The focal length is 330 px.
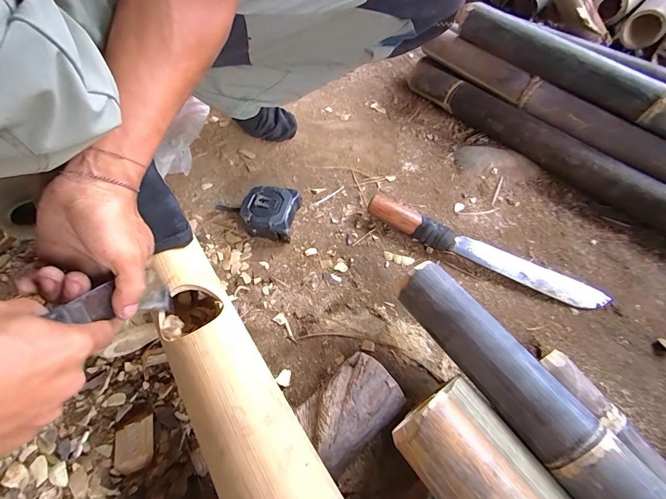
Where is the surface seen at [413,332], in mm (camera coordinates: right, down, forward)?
(103, 107, 425)

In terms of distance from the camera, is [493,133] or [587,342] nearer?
[587,342]

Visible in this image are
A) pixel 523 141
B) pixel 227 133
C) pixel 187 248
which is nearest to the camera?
pixel 187 248

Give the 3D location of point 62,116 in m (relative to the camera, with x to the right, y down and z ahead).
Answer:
(-0.163, -0.081, 0.199)

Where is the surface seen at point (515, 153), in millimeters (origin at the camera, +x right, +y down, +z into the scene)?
(334, -176, 604)

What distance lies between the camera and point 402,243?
504 mm

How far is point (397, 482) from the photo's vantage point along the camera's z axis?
0.328 metres

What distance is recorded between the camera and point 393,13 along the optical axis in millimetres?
418

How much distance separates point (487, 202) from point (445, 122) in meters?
0.222

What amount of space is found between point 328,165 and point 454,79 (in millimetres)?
309

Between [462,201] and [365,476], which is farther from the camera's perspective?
[462,201]

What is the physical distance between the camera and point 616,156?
53.2 centimetres

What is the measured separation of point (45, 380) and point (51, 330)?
29 millimetres

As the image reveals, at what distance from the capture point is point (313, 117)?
678 mm

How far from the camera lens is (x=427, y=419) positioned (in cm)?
24.6

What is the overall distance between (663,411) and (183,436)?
0.532 meters

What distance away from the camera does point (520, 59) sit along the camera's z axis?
577 mm

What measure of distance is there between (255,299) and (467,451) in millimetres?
308

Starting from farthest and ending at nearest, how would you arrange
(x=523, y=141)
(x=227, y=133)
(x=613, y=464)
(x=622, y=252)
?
(x=227, y=133) → (x=523, y=141) → (x=622, y=252) → (x=613, y=464)

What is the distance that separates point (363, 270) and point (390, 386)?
0.590 feet

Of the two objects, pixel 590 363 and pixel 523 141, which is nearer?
pixel 590 363

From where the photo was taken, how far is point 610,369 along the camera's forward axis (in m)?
0.396

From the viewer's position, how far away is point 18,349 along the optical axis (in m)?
0.187
